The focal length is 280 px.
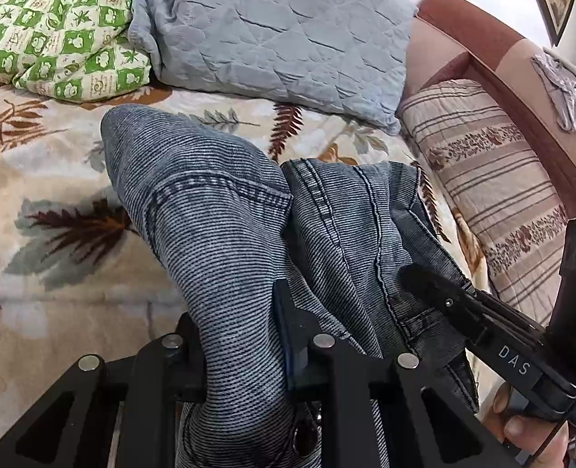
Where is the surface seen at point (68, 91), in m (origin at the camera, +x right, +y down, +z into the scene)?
(-0.289, -0.191, 0.252)

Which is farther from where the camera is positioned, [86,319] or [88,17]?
[88,17]

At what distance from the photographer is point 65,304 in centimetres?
16.2

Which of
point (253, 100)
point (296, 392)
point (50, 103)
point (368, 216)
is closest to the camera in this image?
point (296, 392)

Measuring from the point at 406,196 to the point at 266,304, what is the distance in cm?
14.1

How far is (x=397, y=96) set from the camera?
0.575m

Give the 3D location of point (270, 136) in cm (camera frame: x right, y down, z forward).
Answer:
(-2.5, -15.0, 41.0)

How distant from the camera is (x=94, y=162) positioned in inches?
9.71

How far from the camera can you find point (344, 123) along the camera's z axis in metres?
0.554

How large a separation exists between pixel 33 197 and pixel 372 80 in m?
0.623

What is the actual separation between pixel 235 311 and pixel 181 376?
0.026 m

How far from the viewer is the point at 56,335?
0.146 m

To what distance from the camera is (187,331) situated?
8.2cm

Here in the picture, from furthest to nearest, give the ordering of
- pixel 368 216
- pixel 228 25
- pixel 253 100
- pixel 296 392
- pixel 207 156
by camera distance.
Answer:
pixel 253 100 > pixel 228 25 > pixel 368 216 > pixel 207 156 > pixel 296 392

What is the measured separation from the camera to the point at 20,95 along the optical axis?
22.2cm

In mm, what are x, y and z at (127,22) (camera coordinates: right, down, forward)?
(-218, -304, 264)

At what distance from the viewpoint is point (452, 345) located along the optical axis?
0.494ft

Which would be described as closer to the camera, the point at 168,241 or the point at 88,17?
the point at 168,241

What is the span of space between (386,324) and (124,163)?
15.6 centimetres

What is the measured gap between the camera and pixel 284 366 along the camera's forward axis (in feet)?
0.261

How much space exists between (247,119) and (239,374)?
41.1 cm

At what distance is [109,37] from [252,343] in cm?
41.4

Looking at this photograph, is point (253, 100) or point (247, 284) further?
point (253, 100)
